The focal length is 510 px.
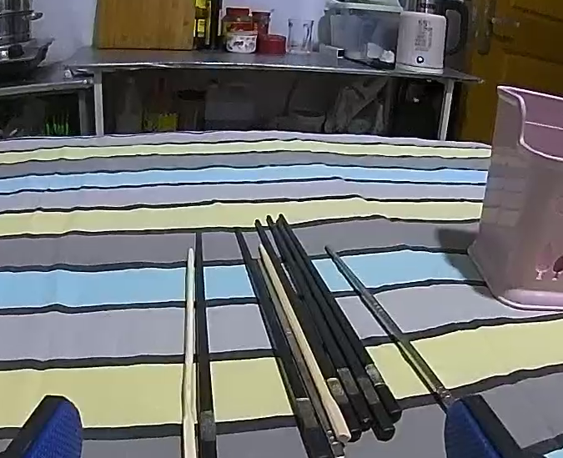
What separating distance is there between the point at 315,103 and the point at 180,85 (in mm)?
461

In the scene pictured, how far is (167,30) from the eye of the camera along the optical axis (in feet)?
5.002

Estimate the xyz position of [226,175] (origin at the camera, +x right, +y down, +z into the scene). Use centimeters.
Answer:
(-5.7, -5.5, 52.6)

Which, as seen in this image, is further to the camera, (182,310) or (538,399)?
(182,310)

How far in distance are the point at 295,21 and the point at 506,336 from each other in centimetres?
148.2

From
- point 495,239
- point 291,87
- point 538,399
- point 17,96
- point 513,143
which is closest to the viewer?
point 538,399

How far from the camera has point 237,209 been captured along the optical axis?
17.53 inches

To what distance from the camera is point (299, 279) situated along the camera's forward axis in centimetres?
34.1

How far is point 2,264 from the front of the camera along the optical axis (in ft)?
1.096

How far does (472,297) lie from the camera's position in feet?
1.107

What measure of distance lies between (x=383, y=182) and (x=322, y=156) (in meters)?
0.093

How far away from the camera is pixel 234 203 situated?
1.502ft

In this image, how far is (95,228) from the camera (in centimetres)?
39.6

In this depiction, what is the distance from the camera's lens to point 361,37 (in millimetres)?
1571

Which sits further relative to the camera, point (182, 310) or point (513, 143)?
point (513, 143)

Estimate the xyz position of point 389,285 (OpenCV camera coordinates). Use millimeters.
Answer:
(74, 39, 346)

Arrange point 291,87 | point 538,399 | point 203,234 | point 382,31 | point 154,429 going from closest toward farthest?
point 154,429 < point 538,399 < point 203,234 < point 382,31 < point 291,87

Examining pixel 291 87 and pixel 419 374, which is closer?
pixel 419 374

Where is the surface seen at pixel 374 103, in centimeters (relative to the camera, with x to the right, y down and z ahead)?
(32.1, -43.7, 172.2)

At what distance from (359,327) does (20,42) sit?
1.296 meters

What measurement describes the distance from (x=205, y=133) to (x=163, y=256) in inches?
13.54

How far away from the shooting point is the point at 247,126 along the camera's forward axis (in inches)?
66.00

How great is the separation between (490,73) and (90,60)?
124.7cm
